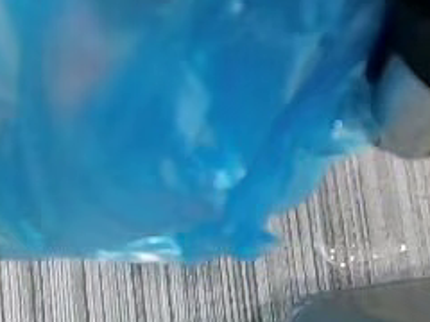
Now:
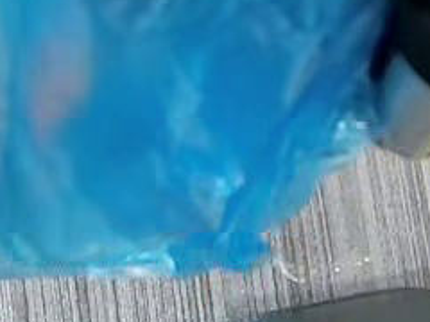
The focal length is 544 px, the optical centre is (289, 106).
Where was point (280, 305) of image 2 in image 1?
[320, 288]
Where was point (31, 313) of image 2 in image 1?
[88, 288]
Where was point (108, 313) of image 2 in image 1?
[159, 288]
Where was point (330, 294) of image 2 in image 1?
[368, 280]
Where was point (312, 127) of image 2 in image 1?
moved
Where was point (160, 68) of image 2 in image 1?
moved
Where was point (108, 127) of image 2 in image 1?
moved
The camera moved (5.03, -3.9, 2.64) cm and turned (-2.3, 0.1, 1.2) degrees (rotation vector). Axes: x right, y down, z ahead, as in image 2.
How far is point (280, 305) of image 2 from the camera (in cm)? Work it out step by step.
Match in image 1: (320, 288)
Lens distortion: small
Without the rotation = (320, 288) rotated by (2.3, -0.1, -1.2) degrees = (322, 263)
Shift in x = 322 - 280 = 42 px
Pixels from centre = 322 - 289 = 33 px
Depth = (focal length * move right - pixels from centre * move ahead) / shift = (544 * 5.03 - 33 * 2.64) / 42 = (2736.32 - 87.12) / 42 = 2649.2 / 42 = 63.1 cm
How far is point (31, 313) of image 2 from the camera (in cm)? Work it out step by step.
Match in image 1: (88, 288)
Lens distortion: small
Without the rotation = (88, 288) rotated by (2.3, -0.1, -1.2) degrees = (93, 268)
Shift in x = 93 - 31 = 62 px
Pixels from centre = 93 - 289 = -196 px
Depth = (focal length * move right - pixels from centre * move ahead) / shift = (544 * 5.03 - (-196) * 2.64) / 62 = (2736.32 - (-517.44)) / 62 = 3253.76 / 62 = 52.5 cm
